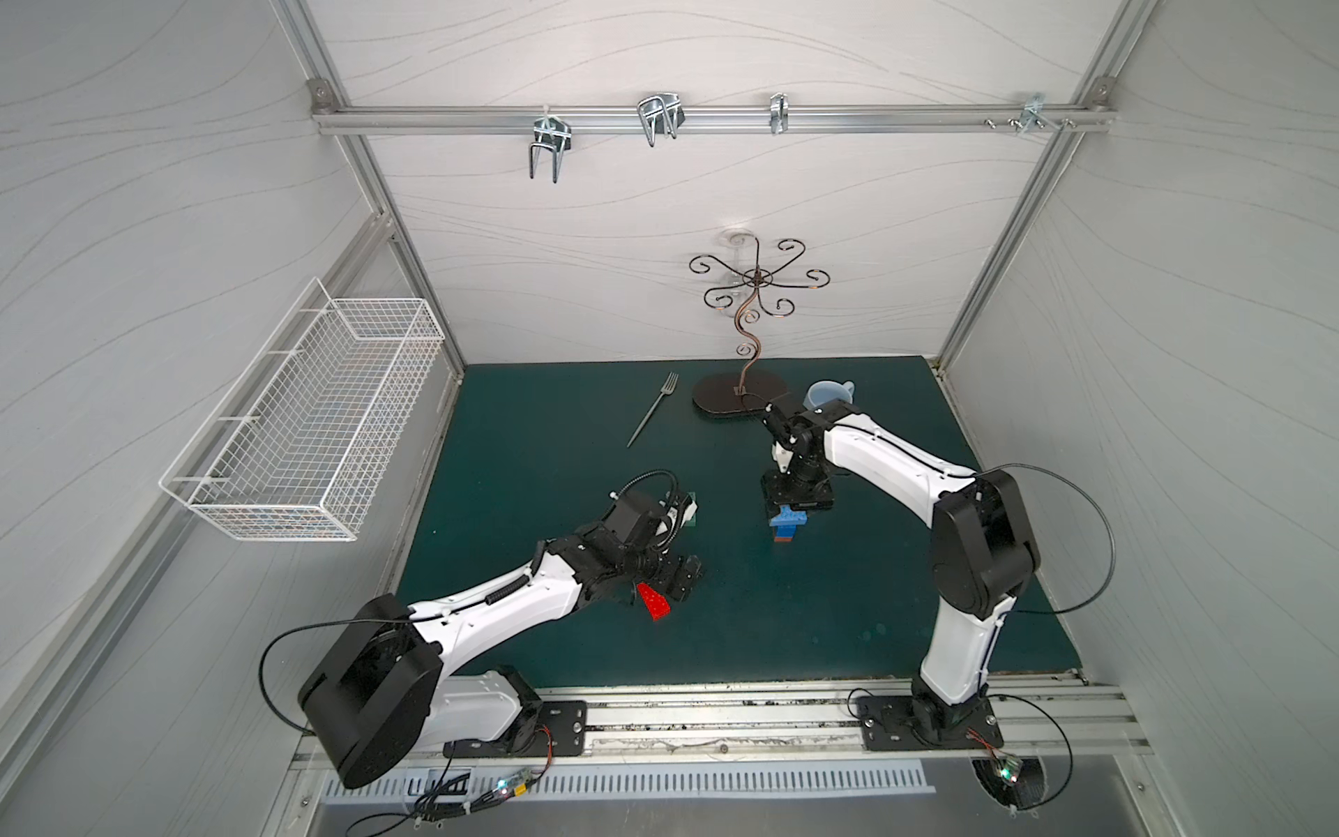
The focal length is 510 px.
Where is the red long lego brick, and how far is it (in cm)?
(658, 606), 85.6 cm
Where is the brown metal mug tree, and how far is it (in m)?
(729, 393), 1.169 m
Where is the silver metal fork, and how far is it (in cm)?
(672, 379), 119.0 cm
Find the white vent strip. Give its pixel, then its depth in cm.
(715, 773), 72.2 cm
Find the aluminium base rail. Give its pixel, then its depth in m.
(1050, 722), 0.680 m
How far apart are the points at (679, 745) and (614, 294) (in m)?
0.85
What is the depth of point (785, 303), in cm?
87.7
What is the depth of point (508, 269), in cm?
105.8
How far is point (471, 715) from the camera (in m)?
0.56
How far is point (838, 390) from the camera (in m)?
1.10
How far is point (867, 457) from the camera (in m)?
0.61
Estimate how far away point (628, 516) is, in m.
0.65
